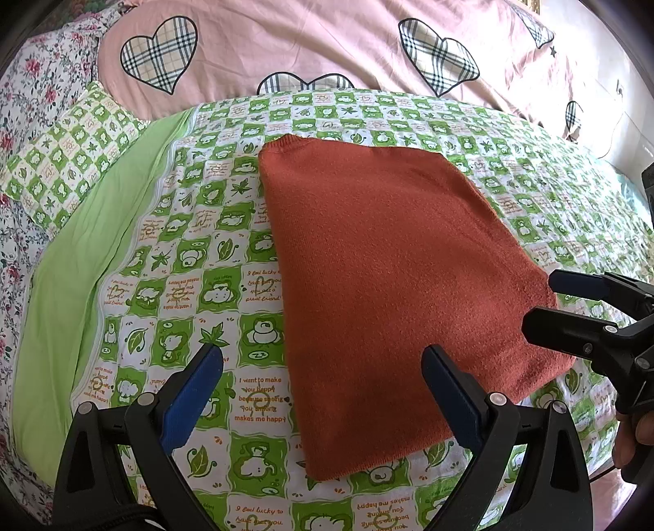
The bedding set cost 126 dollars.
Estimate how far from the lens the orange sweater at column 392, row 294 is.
173 mm from the camera.
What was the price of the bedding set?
The bedding set cost 126 dollars.
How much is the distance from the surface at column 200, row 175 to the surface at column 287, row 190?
About 160 mm, straight-line.
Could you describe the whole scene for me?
A folded, rust-coloured piece of fabric lies on a green and white patterned bedspread. Around it are pink bedding with checked hearts, a floral fabric and a small green and white cushion or folded piece. Black gripper parts reach in from the bottom and right, and some fingers show at the right edge.
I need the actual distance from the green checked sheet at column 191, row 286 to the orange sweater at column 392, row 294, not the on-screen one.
It comes to 180 mm.
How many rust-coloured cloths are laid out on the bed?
There is one rust-coloured cloth.
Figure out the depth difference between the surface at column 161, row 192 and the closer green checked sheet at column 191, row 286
Looks like 86 mm.
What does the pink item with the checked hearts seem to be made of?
It seems to be made of fabric.
